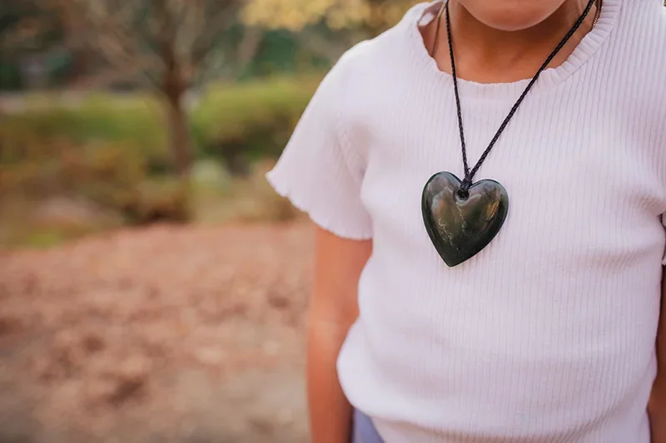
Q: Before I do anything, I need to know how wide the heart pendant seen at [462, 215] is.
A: About 6.7 centimetres.
